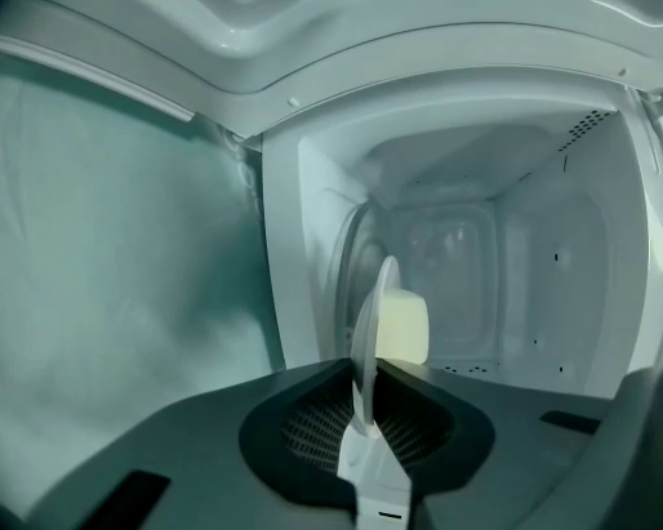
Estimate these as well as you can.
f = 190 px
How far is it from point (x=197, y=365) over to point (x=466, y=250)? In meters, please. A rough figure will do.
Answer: 0.34 m.
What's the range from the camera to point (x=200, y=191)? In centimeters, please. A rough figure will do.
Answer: 9 cm.
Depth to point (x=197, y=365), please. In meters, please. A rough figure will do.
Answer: 0.09 m.
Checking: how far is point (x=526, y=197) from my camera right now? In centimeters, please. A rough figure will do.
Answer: 15 cm.
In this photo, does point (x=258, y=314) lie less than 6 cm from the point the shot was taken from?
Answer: Nope.
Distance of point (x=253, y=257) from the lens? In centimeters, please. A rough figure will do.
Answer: 13 cm.
